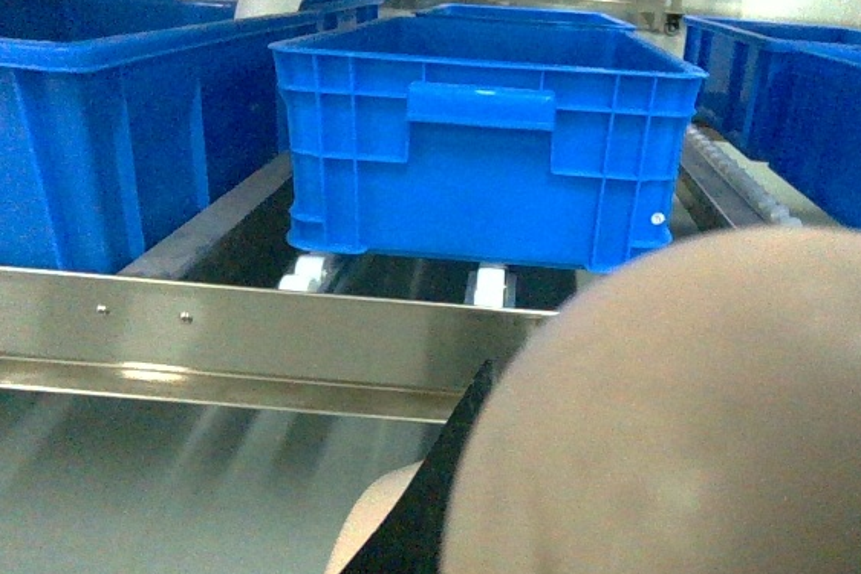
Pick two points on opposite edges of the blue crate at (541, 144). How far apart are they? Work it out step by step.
Actual size ~ 29.5 cm
Opposite edges: (290, 126), (679, 154)
Apparent size = sqrt((679 - 290)**2 + (154 - 126)**2) = 390 px
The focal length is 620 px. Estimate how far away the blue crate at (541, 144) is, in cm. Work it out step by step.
Depth = focal length * actual size / apparent size = 620 * 29.5 / 390 = 46.9 cm
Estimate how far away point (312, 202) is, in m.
0.495
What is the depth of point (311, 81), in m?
0.455
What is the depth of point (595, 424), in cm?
6.7
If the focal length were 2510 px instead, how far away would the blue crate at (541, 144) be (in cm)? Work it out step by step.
Depth = focal length * actual size / apparent size = 2510 * 29.5 / 390 = 189.9 cm
